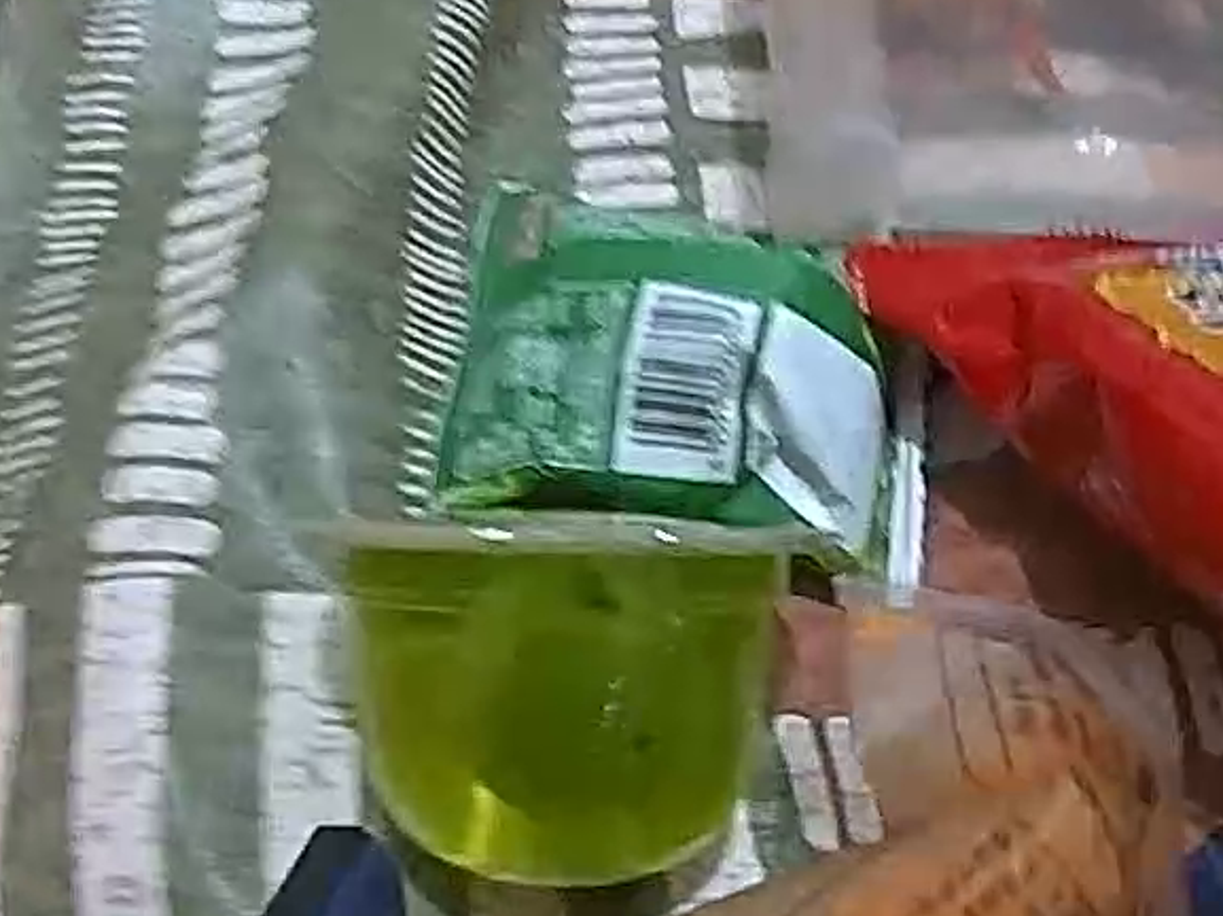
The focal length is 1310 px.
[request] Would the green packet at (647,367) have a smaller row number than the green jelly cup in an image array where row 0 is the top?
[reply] yes
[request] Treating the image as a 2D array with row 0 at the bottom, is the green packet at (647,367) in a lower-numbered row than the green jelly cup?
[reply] no
